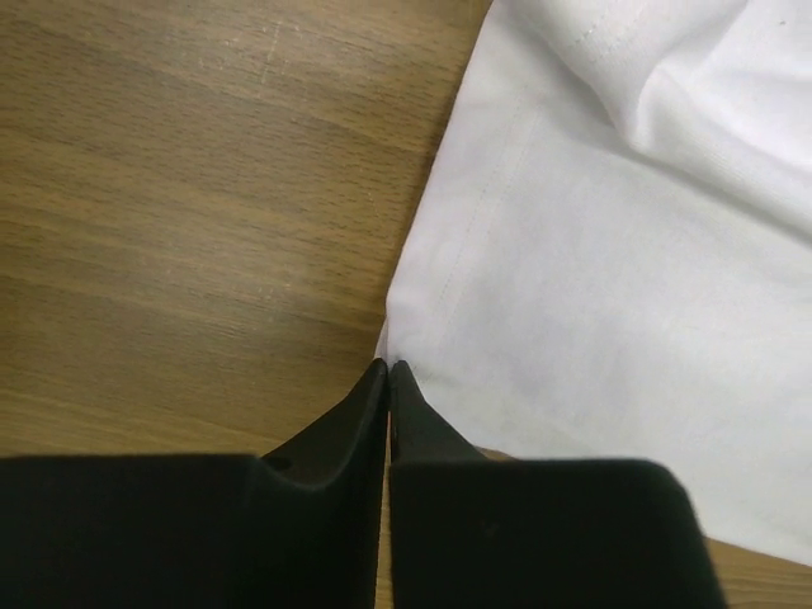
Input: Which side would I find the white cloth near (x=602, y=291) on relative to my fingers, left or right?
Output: The answer is right.
